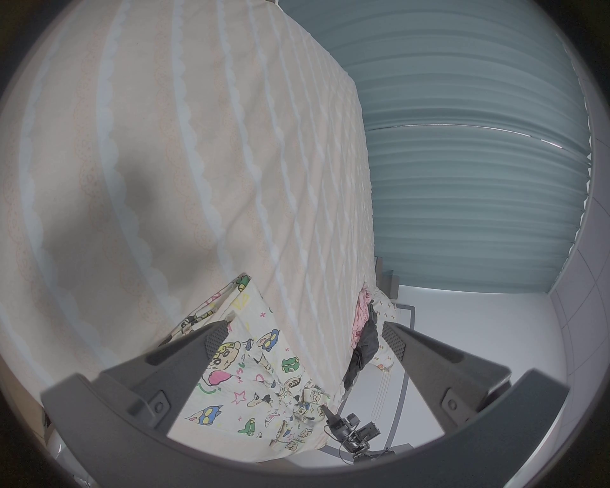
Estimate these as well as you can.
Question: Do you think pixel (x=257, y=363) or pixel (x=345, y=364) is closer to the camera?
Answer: pixel (x=257, y=363)

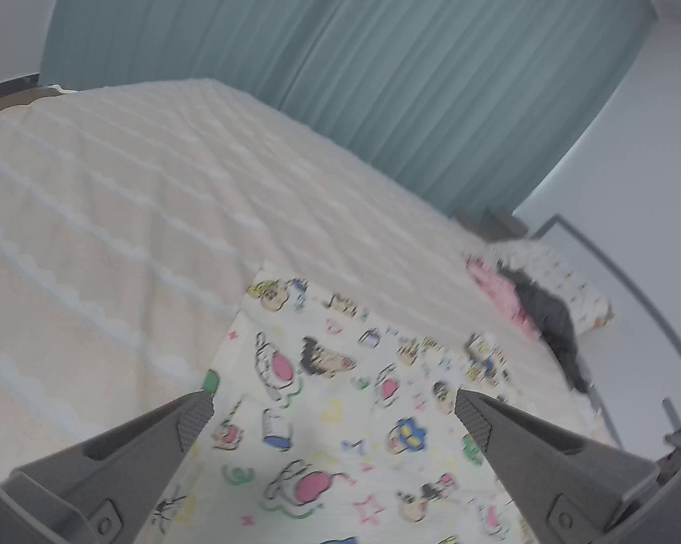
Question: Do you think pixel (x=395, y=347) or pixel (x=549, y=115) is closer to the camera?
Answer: pixel (x=395, y=347)

